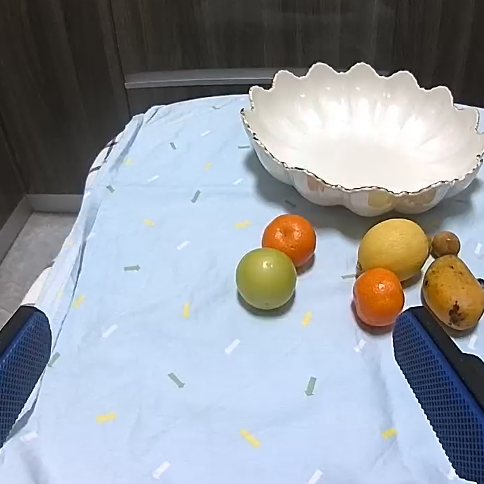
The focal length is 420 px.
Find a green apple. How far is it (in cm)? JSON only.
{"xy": [266, 275], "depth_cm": 30.3}
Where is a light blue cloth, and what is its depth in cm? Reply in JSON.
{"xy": [168, 429], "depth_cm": 24.3}
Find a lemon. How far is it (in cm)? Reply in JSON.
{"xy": [394, 245], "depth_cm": 30.8}
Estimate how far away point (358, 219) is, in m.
0.396
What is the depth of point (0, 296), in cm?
93.0
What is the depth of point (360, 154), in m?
0.484
